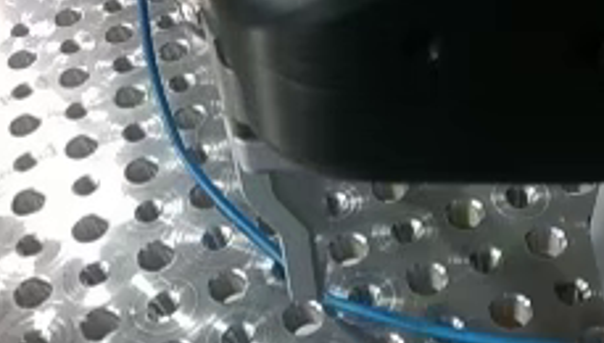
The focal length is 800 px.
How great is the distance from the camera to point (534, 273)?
169 mm

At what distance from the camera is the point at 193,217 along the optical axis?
19.9cm

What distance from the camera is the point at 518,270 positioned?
0.170 metres

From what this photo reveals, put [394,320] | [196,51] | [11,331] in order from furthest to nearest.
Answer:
[196,51], [11,331], [394,320]

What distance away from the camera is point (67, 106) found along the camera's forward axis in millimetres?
233

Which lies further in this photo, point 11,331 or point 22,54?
point 22,54

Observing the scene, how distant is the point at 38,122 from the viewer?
0.758 feet

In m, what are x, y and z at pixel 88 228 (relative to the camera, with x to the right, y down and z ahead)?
(-0.052, 0.014, 0.203)

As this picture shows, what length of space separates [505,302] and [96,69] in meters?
0.138

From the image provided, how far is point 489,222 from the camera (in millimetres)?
180

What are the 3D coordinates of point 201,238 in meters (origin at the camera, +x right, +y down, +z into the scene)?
(-0.024, 0.016, 0.194)

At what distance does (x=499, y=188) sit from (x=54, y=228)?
108 millimetres

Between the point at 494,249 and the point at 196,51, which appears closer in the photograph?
the point at 494,249

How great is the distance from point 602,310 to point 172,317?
93mm

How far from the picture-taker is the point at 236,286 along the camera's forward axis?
0.184 m

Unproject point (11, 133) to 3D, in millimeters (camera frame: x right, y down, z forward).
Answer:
(-77, -10, 230)

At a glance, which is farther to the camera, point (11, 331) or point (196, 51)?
point (196, 51)

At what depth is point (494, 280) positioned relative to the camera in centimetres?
16.9

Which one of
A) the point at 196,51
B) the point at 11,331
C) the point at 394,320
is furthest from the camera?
the point at 196,51

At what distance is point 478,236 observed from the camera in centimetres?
17.8

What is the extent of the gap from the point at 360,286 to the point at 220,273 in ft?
0.108
